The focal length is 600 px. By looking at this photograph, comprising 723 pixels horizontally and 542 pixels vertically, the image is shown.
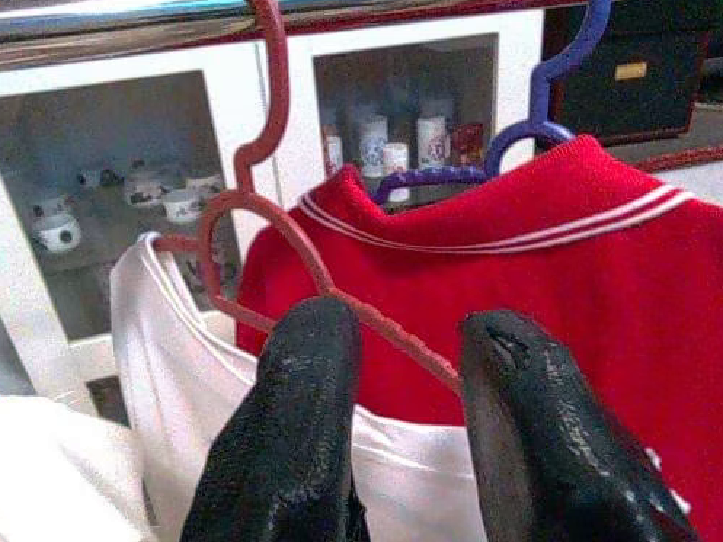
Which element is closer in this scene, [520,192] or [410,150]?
[520,192]

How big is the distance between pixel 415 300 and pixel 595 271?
80mm

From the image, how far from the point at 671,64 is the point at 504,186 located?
0.797 m

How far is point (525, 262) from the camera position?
0.245m

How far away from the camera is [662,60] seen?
2.834ft

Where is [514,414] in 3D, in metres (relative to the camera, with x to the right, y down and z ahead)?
(0.018, 0.017, 0.070)

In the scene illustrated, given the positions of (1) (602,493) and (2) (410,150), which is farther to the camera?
(2) (410,150)

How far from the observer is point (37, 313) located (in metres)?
0.744

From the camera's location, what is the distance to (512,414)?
0.230ft

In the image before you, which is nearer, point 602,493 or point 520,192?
point 602,493

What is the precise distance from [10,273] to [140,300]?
557 mm

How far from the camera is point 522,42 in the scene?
77.8 centimetres

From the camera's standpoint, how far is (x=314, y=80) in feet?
2.589

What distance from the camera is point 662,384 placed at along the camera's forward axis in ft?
0.735

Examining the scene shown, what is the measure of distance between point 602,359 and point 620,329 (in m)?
0.014

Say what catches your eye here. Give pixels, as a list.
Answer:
- cabinet [245, 125]

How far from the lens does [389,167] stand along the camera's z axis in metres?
0.856

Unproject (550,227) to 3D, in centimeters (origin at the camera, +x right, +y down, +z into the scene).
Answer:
(7.5, -1.7, 23.4)
